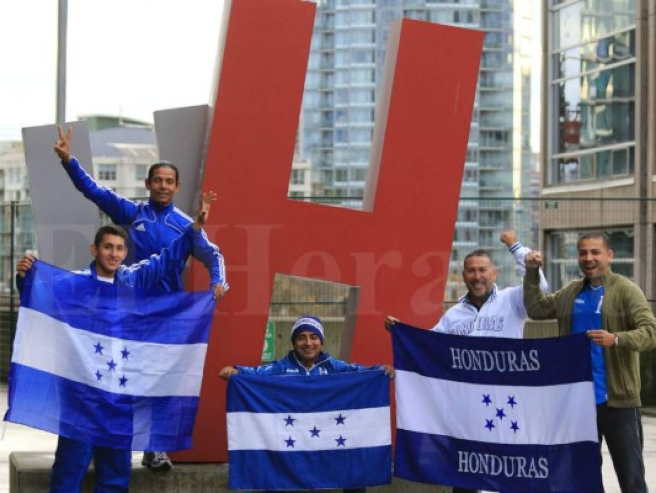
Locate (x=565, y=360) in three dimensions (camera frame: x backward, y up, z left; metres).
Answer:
(-6.90, -0.60, -1.26)

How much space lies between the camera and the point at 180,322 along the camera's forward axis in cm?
735

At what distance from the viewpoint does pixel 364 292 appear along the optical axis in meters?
8.40

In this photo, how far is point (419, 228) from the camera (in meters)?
8.52

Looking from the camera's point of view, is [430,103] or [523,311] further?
[430,103]

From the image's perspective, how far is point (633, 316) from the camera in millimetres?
6668

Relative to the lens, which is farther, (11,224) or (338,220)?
(11,224)

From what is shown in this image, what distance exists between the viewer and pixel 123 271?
7172mm

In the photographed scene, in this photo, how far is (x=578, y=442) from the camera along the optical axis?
6902 mm

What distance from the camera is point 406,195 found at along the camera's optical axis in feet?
27.9

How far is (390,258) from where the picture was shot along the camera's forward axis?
27.7 ft

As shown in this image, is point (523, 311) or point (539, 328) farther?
point (539, 328)

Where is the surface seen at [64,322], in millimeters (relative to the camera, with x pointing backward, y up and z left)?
(-7066, -412, 1422)

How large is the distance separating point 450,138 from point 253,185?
1.36 metres

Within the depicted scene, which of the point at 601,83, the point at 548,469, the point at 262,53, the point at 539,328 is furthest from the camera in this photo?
the point at 601,83

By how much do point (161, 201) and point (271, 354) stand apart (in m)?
10.1

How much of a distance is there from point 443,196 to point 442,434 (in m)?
1.89

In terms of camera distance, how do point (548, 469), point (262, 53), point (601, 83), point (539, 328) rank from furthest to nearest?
point (601, 83) → point (539, 328) → point (262, 53) → point (548, 469)

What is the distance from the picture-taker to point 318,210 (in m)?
8.38

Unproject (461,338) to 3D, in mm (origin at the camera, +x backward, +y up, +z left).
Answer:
(-7172, -506, -732)

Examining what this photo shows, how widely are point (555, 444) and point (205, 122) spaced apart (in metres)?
3.03

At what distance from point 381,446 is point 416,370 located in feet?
1.61

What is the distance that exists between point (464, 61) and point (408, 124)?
0.57m
